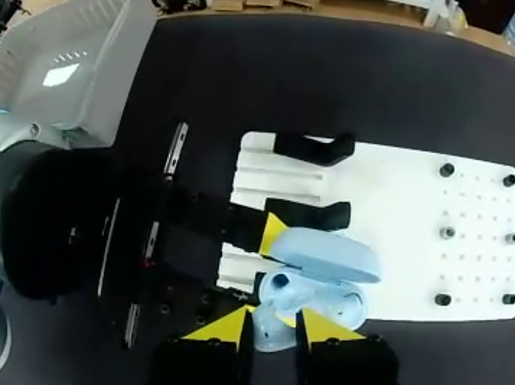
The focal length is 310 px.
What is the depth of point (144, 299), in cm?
14.0
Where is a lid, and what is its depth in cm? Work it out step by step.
Pixel: (325, 255)
Edge pixels: (272, 244), (378, 267)
Span in the image = √((378 - 272)² + (267 - 244)²) = 108 px
True span ≈ 4.5 cm
Distance from the camera = focal length × true span / span in the image = 310 × 4.5 / 108 = 12.9 cm
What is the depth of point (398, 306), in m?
0.240
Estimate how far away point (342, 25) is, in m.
0.327
